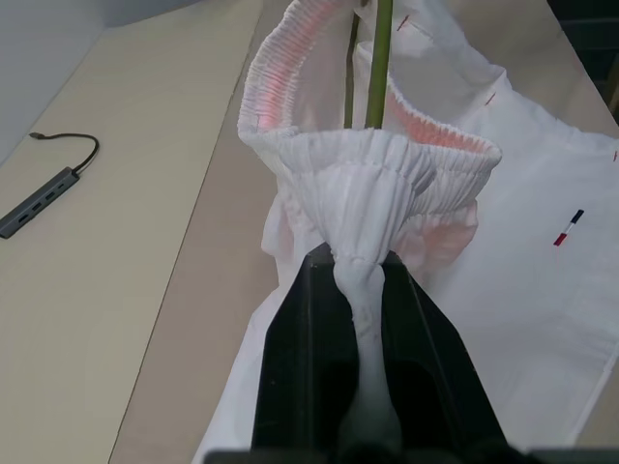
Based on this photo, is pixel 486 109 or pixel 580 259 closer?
pixel 580 259

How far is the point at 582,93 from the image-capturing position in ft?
1.062

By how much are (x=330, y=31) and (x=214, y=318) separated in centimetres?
23.0

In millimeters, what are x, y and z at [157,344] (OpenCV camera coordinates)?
(-122, 88, 302)

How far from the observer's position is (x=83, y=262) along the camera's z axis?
388 millimetres

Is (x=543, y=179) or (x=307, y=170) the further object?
(x=543, y=179)

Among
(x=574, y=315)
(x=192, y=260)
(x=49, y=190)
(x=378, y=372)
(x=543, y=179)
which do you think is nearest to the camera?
(x=378, y=372)

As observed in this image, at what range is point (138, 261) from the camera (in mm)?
364

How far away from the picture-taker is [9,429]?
11.63 inches

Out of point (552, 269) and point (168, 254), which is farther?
point (168, 254)

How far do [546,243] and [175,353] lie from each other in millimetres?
277

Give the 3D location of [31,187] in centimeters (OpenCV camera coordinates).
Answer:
(-38.1, -6.5, 51.3)

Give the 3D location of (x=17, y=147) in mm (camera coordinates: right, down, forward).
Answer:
(-464, -138, 594)

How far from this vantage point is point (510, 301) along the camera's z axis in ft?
0.770

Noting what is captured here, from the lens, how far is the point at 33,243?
43.6 centimetres

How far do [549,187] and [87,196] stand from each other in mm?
481

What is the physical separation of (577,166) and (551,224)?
0.051 metres

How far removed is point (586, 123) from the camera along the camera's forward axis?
30.5cm

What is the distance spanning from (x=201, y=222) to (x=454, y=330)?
0.332 meters

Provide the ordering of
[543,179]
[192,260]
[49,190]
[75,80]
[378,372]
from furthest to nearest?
[75,80]
[49,190]
[192,260]
[543,179]
[378,372]

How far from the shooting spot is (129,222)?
0.404 metres

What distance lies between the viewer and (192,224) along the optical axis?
0.371 meters

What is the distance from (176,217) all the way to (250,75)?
278 mm
